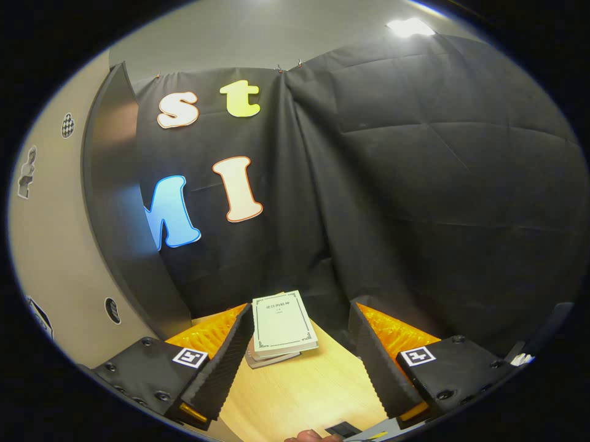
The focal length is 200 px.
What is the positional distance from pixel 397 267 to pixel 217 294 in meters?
0.772

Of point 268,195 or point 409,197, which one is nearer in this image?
point 409,197

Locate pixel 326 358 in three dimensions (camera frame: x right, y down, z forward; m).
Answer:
(0.089, 0.451, 0.436)

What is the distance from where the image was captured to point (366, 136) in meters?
0.660

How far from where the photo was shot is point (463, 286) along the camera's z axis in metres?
0.481

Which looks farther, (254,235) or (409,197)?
(254,235)

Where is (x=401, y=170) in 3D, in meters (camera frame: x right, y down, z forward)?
(0.371, -0.205, 0.602)

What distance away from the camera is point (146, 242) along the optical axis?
398 mm

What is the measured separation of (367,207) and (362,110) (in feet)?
1.480

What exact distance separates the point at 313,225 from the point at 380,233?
0.306 metres

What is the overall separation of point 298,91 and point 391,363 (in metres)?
1.130

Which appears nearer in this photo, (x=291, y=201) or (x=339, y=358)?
(x=339, y=358)

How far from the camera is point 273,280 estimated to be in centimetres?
90.8

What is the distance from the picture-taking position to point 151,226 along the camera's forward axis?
591mm

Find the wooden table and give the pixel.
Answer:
[305, 392]

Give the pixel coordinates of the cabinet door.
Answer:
[112,226]

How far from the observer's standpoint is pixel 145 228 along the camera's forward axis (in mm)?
423

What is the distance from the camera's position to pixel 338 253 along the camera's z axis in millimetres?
819

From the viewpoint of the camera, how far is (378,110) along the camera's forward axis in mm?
595
